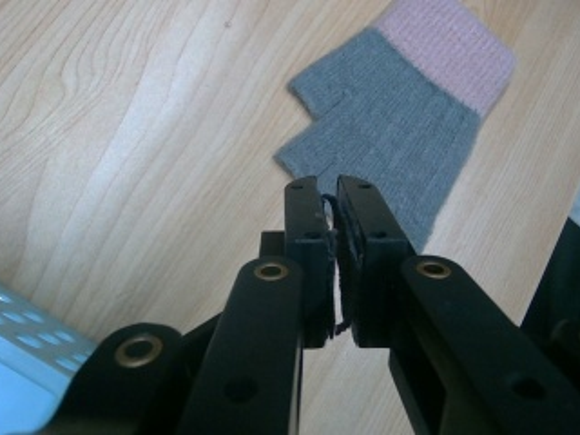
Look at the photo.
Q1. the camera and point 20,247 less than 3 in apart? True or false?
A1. false

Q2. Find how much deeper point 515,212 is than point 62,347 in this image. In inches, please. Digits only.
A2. 3.4

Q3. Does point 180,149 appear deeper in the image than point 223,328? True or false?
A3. true

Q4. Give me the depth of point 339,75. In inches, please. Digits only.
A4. 8.9

